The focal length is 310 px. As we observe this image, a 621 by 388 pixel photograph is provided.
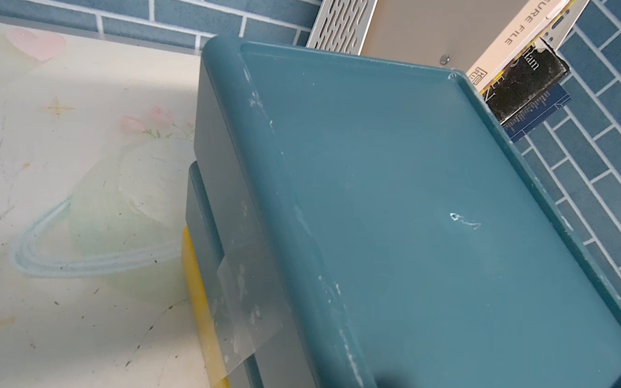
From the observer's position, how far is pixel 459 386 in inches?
3.89

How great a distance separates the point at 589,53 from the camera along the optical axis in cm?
60.4

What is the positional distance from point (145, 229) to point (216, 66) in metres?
0.232

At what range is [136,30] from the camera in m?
0.473

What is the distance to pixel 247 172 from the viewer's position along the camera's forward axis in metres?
0.122

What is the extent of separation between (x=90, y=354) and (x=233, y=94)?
0.804 feet

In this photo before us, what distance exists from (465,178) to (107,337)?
29.7cm

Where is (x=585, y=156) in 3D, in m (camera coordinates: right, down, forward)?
(0.543, -0.066, 0.606)

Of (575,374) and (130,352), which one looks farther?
(130,352)

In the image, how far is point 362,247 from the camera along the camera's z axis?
0.117 m

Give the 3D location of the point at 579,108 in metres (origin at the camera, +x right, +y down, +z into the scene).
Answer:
(0.531, -0.154, 0.616)

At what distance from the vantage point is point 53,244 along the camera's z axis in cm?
28.1

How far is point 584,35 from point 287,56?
28.80 inches

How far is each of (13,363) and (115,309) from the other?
71 mm

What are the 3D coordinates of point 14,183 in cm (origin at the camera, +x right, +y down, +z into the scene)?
(-27.4, -0.8, 29.9)

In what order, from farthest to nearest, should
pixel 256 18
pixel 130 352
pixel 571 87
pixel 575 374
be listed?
1. pixel 571 87
2. pixel 256 18
3. pixel 130 352
4. pixel 575 374

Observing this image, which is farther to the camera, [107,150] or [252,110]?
[107,150]

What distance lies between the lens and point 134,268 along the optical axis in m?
0.293

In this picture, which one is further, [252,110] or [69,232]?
[69,232]

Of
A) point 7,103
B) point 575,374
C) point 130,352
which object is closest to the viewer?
point 575,374

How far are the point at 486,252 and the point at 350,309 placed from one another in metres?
0.086

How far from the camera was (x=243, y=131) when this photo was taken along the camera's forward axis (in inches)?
4.98

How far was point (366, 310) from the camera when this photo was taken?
102 millimetres
